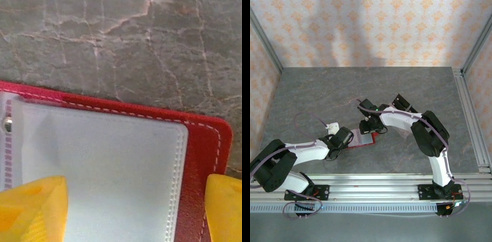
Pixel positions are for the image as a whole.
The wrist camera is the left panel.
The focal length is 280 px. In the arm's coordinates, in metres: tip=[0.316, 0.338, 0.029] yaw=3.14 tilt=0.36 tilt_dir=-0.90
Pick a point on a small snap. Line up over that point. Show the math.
Small snap: at (7, 123)
Where the gripper would land: (141, 176)
Offset right in the image: about -0.051 m
Offset up in the image: about 0.017 m
Image right, in the arm's axes = (cos(yaw), sin(yaw)) = (cos(3.14), sin(3.14)) = (-1.000, 0.002)
Image up, in the arm's axes = (-sin(yaw), cos(yaw)) = (-0.002, -1.000)
Move = offset right * image right + offset up * image up = -0.051 * (-1.000, 0.002) + 0.017 * (-0.002, -1.000) = (0.051, -0.017) m
Goal = tip + move = (0.316, 0.338) + (0.051, -0.017) = (0.367, 0.321) m
Length of the move = sqrt(0.051^2 + (-0.017)^2) = 0.054 m
Lined up before moving (within 0.02 m)? 0.054 >= 0.02, so no
